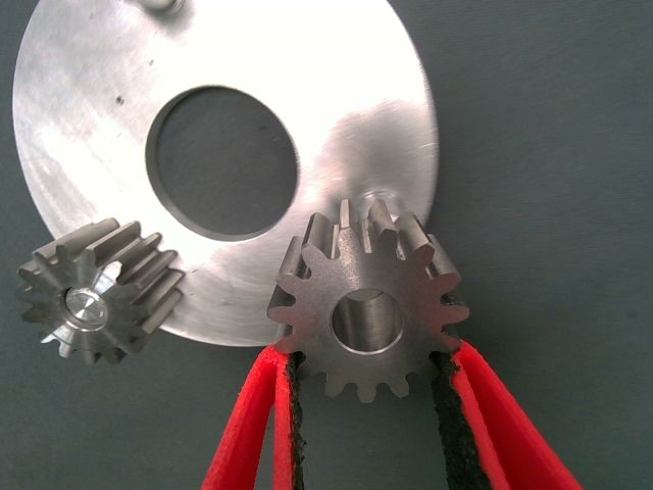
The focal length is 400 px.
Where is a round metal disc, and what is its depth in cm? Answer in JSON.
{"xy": [105, 65], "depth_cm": 11.7}
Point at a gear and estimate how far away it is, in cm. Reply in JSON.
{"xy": [343, 285], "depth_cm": 7.8}
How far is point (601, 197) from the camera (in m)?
0.130
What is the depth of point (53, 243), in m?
0.115
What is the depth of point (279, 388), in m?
0.075
